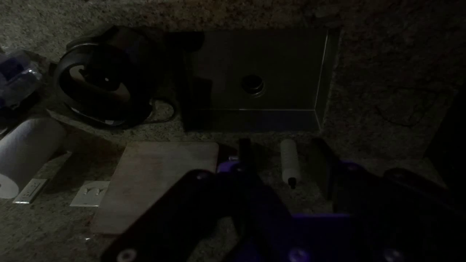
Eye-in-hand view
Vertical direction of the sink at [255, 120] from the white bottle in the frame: up
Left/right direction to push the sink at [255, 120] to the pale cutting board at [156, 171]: left.
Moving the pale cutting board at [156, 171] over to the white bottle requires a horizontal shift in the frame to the right.
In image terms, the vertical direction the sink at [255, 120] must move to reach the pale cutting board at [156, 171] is down.
